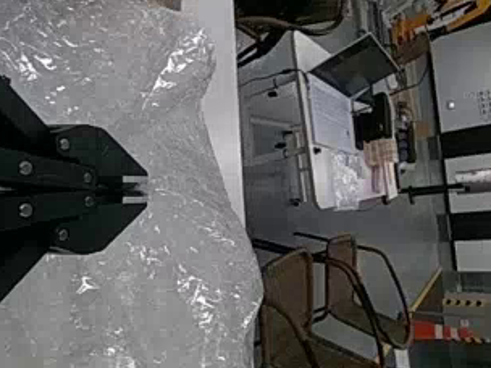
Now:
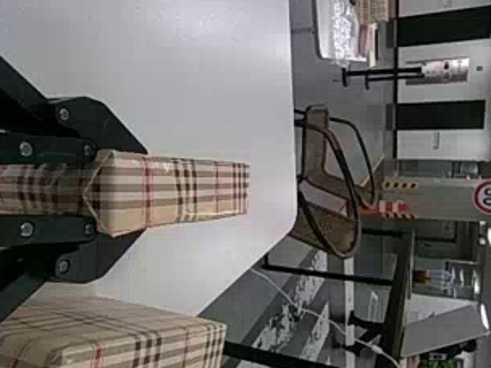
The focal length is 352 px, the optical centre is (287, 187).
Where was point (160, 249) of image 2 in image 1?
out of view
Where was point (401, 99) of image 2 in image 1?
[454, 209]
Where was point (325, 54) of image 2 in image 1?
[324, 205]
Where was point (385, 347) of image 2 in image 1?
out of view
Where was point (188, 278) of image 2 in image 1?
out of view
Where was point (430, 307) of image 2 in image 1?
out of view
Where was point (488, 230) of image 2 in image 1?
out of view
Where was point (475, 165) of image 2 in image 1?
out of view
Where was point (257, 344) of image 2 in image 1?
out of view
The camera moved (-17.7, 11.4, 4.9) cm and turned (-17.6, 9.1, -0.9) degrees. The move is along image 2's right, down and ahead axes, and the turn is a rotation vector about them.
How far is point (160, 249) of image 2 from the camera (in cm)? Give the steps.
Same point in image 1: out of view, so can't triangulate
Estimated depth ≈ 30.3 cm
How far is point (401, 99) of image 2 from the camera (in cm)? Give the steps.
Same point in image 1: (454, 209)
Lens distortion: small
Without the rotation = (454, 209) rotated by (17.6, -9.1, 0.9) degrees = (393, 103)
Disparity in x = 393 - 401 = -8 px, too small to triangulate
Estimated depth ≈ 873.2 cm
